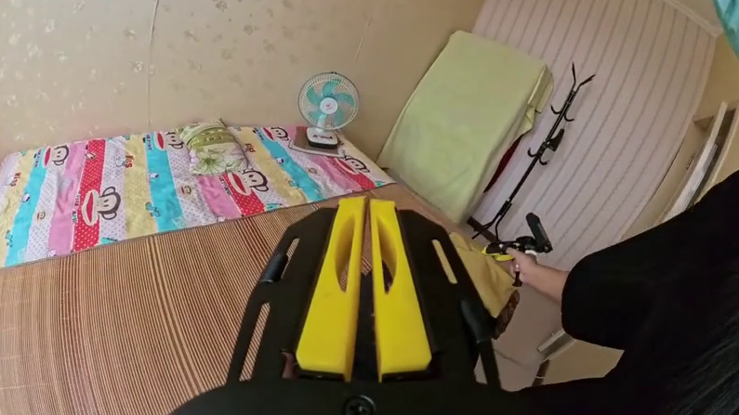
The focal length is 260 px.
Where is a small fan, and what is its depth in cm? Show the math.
Pixel: (328, 102)
Endpoints: (300, 110), (357, 110)
Size in the image = 357 - 300 = 57 px
Physical size ≈ 36.7 cm
Distance = focal length × physical size / size in the image = 260 × 36.7 / 57 = 167.4 cm
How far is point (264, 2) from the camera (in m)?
1.19
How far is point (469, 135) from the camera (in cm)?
196.2
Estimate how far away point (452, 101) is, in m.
2.04
